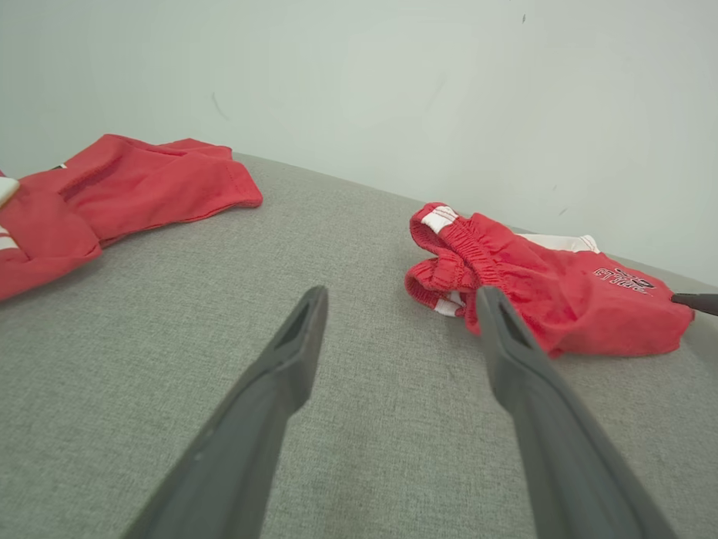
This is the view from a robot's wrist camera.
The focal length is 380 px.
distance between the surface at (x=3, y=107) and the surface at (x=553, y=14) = 33 inches.
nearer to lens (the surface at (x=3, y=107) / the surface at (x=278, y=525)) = The surface at (x=278, y=525).
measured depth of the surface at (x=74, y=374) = 8 inches.
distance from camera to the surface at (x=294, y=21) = 20 inches.
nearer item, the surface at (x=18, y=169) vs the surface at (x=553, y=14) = The surface at (x=553, y=14).
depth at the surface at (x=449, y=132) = 22 inches.
